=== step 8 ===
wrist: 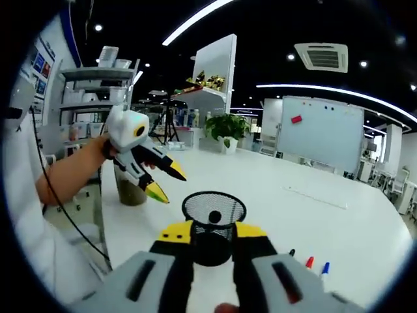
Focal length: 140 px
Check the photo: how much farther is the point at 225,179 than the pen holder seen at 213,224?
41 centimetres behind.
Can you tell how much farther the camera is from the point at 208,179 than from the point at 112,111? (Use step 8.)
Looks like 34 centimetres.
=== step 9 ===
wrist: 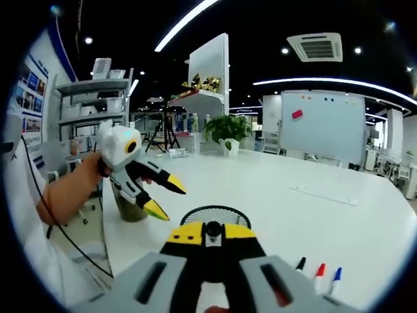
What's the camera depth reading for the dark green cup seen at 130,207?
I'd say 26 centimetres.
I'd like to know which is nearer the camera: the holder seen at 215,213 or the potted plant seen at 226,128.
The holder is nearer.
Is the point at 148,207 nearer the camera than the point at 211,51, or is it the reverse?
Should be the point at 148,207.
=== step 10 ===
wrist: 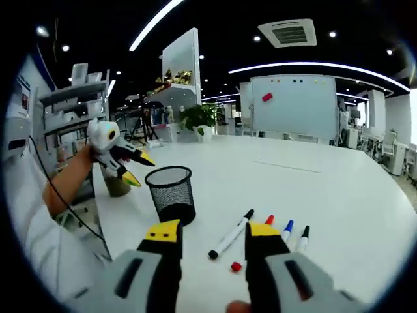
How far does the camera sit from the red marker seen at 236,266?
Depth: 14 centimetres.
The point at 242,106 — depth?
The camera is 500 centimetres from the point at 242,106.
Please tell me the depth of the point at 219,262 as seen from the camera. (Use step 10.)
Roughly 16 centimetres from the viewpoint.
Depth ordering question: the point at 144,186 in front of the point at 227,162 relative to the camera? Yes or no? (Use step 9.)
Yes.
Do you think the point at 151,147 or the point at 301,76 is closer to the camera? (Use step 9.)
The point at 151,147 is closer.
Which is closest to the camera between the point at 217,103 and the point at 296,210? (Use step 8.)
The point at 296,210 is closest.
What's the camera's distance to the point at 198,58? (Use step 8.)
Somewhere near 150 centimetres.
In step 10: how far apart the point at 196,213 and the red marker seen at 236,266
Somewhere around 16 centimetres.
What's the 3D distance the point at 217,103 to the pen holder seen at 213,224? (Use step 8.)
That's roughly 136 centimetres.
